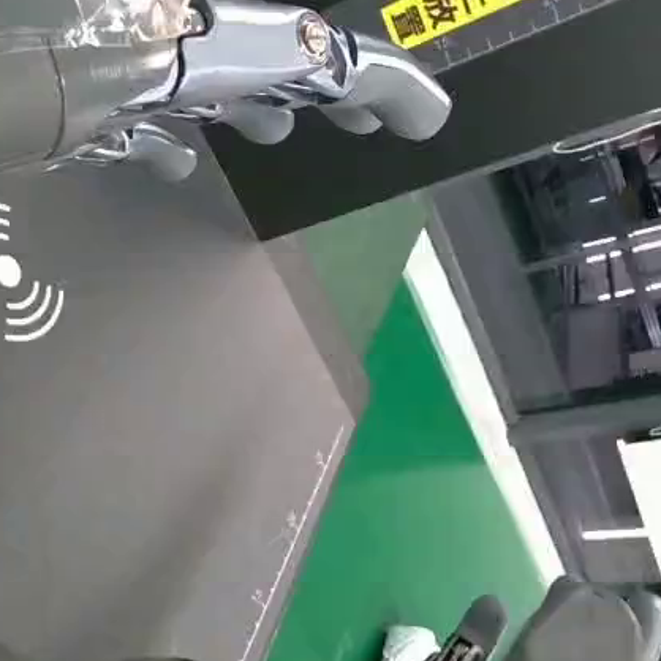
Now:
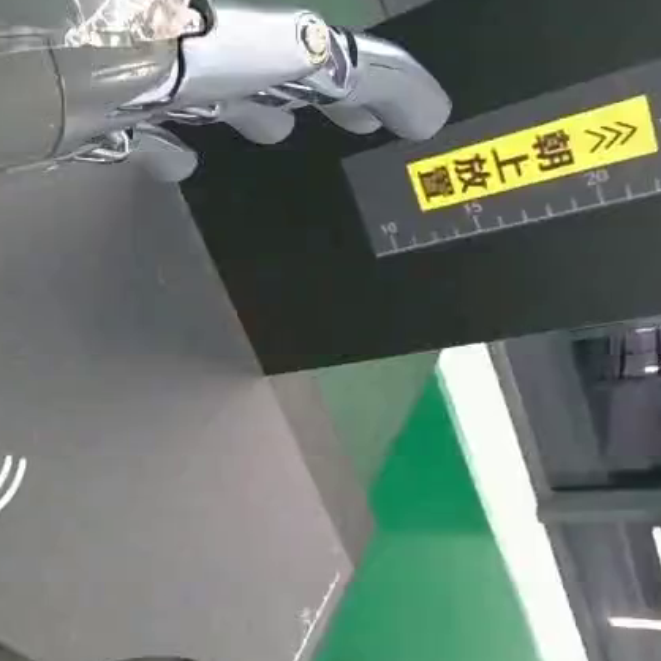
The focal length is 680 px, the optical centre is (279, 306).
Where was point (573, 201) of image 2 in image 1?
[532, 23]
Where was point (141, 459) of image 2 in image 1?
[161, 303]
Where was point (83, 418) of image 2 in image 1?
[107, 261]
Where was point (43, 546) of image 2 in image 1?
[87, 368]
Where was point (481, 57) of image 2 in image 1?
out of view
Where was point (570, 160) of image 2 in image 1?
out of view
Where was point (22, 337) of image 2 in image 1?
[47, 183]
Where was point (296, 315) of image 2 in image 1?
[286, 176]
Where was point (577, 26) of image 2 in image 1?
out of view
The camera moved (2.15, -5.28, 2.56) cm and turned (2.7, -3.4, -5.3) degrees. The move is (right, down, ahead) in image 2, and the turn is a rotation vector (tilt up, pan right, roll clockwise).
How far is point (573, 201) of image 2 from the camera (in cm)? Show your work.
In image 1: (532, 23)
Lens distortion: small
With the camera's turn undone = (532, 23) rotated by (-2.7, 3.4, 5.3) degrees = (598, 80)
Parallax in y = 80 - 201 = -121 px
Pixels from centre = 80 - 306 = -226 px
Depth = (focal length * move down - pixels from centre * move ahead) / parallax = (680 * (-5.28) - (-226) * 2.56) / (-121) = (-3590.4 - (-578.56)) / (-121) = -3011.84 / (-121) = 24.9 cm
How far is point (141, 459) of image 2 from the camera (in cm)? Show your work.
In image 1: (161, 303)
Lens distortion: small
With the camera's turn undone = (161, 303) rotated by (-2.7, 3.4, 5.3) degrees = (201, 326)
Parallax in y = 326 - 459 = -133 px
Pixels from centre = 326 - 306 = 20 px
Depth = (focal length * move down - pixels from centre * move ahead) / parallax = (680 * (-5.28) - 20 * 2.56) / (-133) = (-3590.4 - 51.2) / (-133) = -3641.6 / (-133) = 27.4 cm
